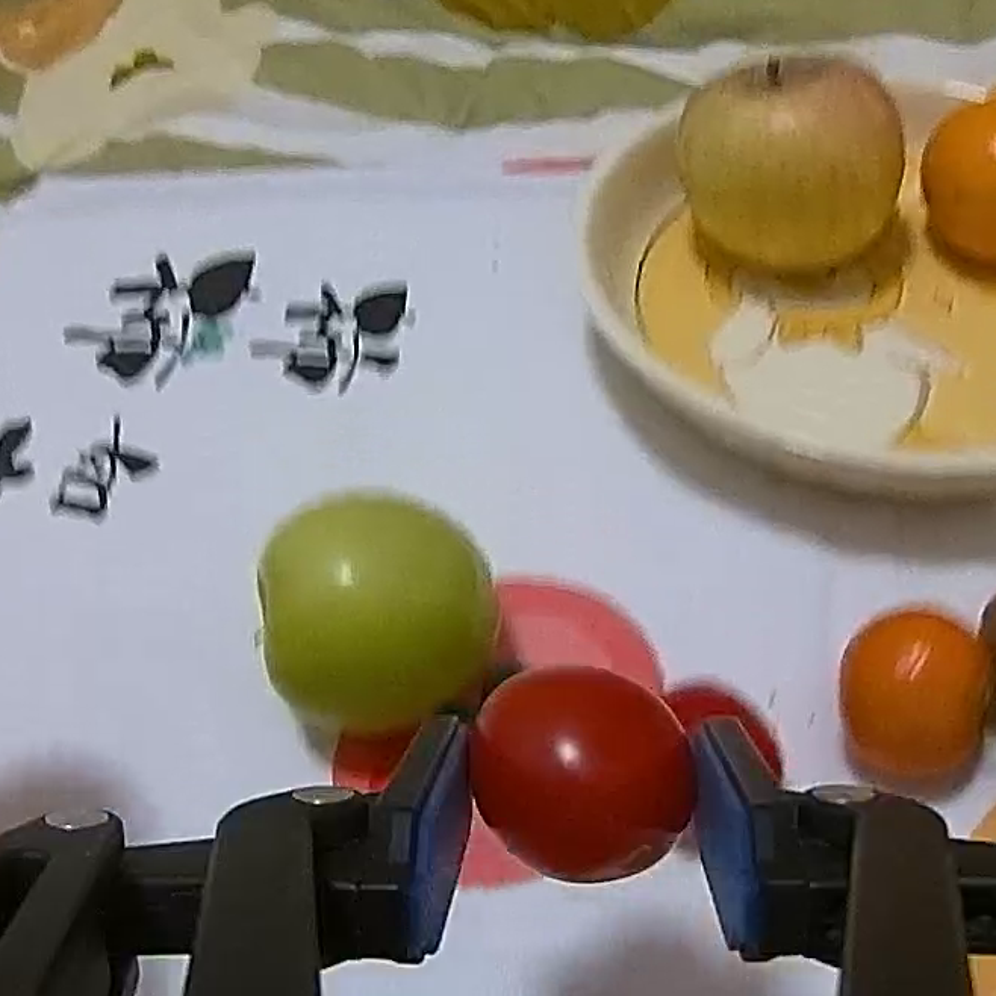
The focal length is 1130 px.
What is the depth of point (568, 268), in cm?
37.6
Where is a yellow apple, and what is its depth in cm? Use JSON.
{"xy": [789, 158], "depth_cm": 31.2}
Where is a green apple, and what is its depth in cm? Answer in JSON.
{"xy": [374, 606], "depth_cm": 23.5}
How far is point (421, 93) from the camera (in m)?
0.836
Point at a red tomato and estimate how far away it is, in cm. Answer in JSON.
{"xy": [583, 789], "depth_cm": 13.0}
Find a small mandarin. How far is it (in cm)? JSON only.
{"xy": [916, 687], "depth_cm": 22.5}
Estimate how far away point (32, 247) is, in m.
0.423
